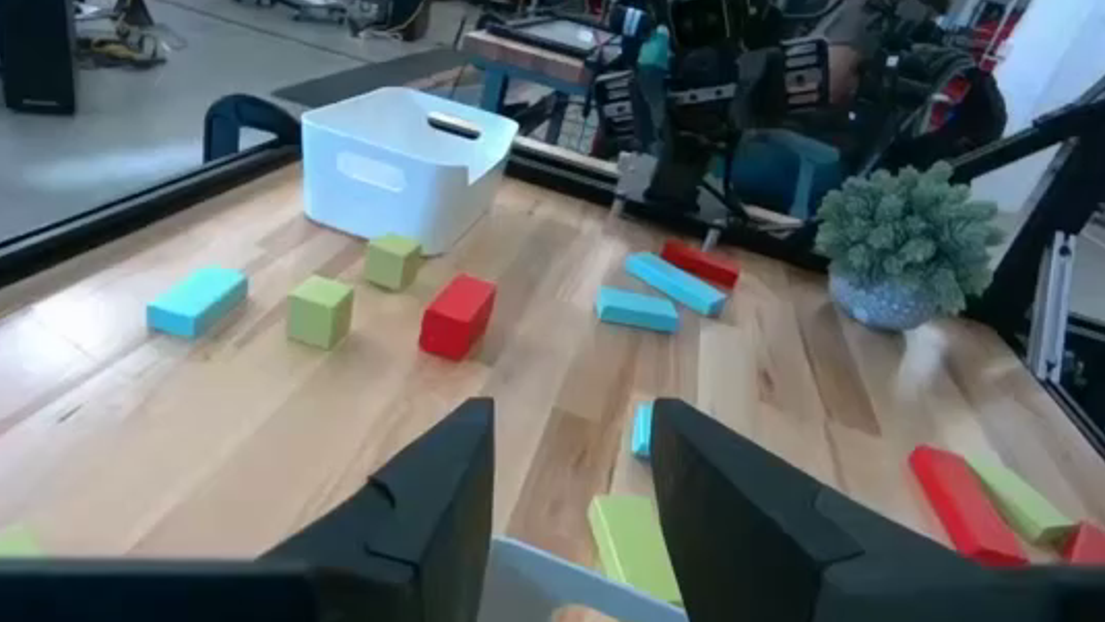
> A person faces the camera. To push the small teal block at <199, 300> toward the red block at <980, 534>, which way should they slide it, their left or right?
Left
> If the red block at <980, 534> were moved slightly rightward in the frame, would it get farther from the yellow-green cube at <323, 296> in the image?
Yes
